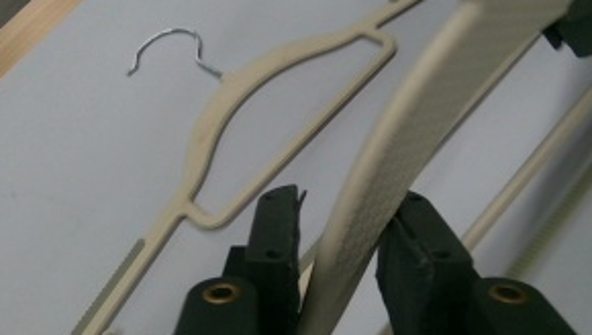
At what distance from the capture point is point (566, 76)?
0.23m

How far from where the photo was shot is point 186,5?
32.9 centimetres

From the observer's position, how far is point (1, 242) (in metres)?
0.24

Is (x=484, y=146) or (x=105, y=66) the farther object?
(x=105, y=66)

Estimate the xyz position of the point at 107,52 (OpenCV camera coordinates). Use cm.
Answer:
(-13.4, -8.1, 31.9)

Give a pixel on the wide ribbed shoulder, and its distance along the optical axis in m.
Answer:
[392, 158], 0.078 m

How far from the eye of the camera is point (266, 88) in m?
0.27

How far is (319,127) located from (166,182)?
8.8 centimetres

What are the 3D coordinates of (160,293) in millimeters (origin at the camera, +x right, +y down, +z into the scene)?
(-64, 60, 206)

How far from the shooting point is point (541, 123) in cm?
21.4

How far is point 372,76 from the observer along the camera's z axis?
0.25 m

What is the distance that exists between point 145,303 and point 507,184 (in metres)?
0.18

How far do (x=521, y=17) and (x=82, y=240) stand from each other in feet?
0.74

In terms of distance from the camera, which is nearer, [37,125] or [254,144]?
[254,144]

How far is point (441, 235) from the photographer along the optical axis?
0.08 m

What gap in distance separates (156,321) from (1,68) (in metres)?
0.30

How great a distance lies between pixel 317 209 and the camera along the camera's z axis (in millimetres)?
213

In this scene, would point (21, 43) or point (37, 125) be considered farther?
point (21, 43)
